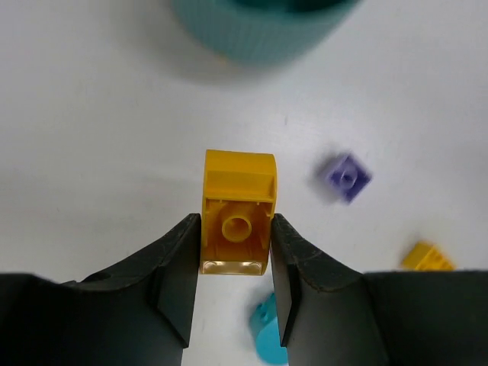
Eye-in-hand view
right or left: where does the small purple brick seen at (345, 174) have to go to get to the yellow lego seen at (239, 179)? left
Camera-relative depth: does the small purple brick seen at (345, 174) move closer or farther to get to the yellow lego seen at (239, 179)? closer
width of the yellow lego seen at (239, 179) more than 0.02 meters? yep
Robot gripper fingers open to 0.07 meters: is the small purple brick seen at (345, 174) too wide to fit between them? nope
